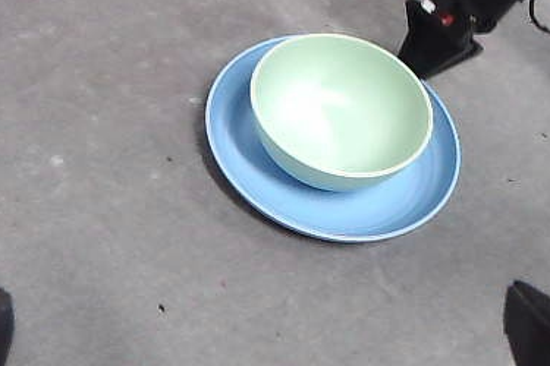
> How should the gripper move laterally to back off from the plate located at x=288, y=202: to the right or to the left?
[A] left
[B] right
[A]
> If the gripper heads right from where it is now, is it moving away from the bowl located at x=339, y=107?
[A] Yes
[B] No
[B]
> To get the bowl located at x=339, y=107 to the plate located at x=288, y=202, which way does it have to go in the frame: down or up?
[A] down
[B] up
[A]
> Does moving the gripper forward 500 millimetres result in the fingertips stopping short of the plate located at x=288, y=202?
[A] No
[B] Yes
[A]
